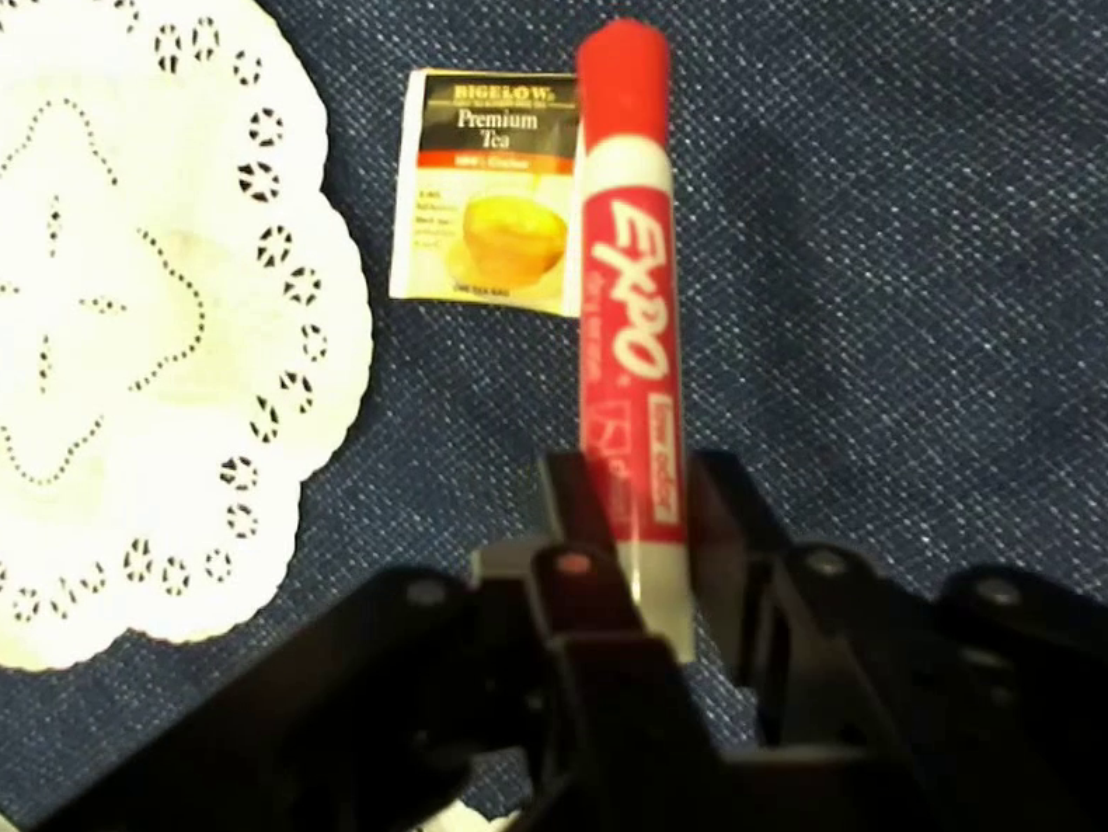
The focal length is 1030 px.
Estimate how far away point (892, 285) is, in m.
0.246
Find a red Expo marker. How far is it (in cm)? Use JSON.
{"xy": [631, 307], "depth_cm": 17.8}
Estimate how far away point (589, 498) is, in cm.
14.9
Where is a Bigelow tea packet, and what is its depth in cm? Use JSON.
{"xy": [487, 195], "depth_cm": 27.9}
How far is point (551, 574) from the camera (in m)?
0.126
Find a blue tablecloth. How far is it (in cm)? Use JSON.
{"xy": [974, 236], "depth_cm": 23.9}
